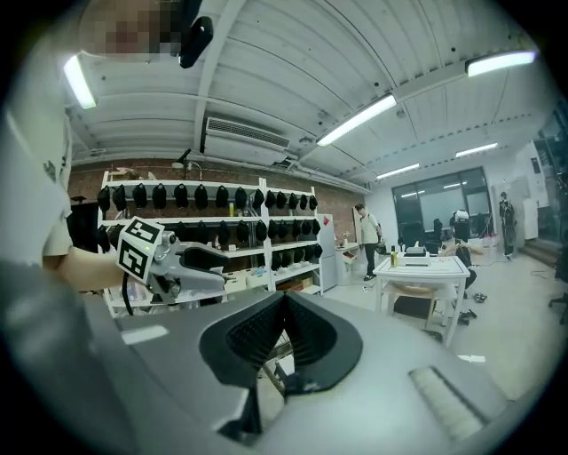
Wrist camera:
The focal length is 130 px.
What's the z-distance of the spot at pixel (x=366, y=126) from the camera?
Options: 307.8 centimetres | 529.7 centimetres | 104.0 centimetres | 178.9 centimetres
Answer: 178.9 centimetres
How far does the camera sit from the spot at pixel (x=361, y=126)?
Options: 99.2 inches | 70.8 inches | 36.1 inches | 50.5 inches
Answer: 70.8 inches
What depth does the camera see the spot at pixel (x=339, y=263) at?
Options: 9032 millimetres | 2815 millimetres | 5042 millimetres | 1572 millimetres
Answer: 2815 millimetres
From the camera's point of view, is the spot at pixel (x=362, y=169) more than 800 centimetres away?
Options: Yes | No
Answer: No
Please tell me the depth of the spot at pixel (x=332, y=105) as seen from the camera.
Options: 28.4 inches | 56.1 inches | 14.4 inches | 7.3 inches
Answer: 56.1 inches
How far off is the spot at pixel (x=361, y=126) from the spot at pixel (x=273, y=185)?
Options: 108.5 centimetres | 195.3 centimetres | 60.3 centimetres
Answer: 195.3 centimetres
